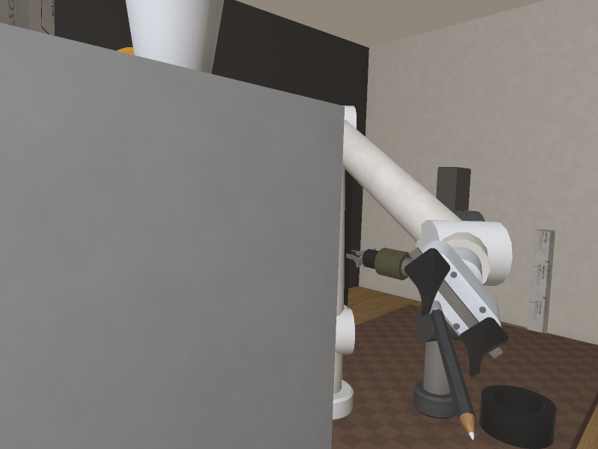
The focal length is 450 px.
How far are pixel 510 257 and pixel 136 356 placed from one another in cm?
39.3

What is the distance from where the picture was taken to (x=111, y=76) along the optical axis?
0.273 m

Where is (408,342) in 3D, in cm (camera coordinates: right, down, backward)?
(26.9, 28.9, -109.5)

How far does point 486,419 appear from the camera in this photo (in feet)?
2.275

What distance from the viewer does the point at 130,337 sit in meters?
0.295

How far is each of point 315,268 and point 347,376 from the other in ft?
1.761

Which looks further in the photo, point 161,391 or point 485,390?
point 485,390

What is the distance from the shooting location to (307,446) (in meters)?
0.438

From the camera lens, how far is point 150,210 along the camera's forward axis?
298mm

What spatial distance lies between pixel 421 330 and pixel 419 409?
0.432 feet

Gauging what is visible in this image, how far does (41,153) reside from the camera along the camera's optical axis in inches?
9.79

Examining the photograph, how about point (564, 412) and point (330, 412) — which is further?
point (564, 412)

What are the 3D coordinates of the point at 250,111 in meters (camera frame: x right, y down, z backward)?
(-0.038, -0.089, -0.353)

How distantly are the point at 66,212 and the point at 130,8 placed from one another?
0.185 m

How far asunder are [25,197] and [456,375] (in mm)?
252

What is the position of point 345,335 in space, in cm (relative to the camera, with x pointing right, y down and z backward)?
(7.5, 17.8, -71.4)

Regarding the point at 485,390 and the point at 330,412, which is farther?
the point at 485,390

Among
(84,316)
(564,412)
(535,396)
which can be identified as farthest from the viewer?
(564,412)

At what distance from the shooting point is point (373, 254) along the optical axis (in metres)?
1.154

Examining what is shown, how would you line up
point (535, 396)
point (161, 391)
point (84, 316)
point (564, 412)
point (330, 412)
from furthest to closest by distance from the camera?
1. point (564, 412)
2. point (535, 396)
3. point (330, 412)
4. point (161, 391)
5. point (84, 316)

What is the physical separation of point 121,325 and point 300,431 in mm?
225

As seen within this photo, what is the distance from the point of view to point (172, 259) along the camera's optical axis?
0.313 meters

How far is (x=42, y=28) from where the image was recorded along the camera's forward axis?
36.1 cm
